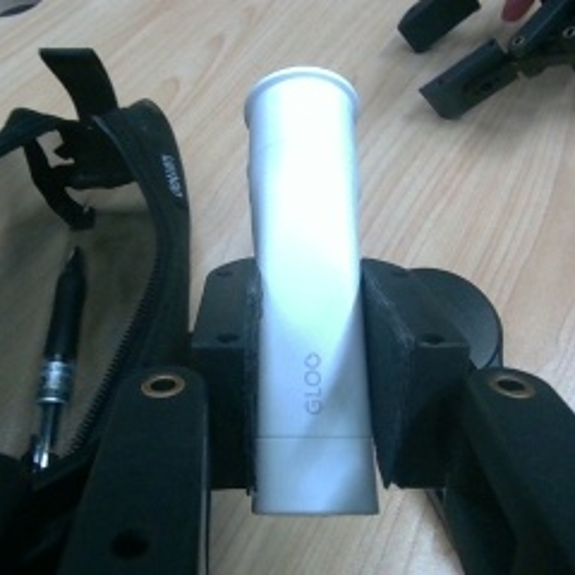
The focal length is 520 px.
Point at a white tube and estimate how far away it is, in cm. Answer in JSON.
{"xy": [312, 434], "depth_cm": 8.7}
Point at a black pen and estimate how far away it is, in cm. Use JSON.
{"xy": [70, 291], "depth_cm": 21.5}
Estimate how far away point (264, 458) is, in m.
0.086
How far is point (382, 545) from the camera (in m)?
0.164
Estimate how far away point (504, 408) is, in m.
0.067
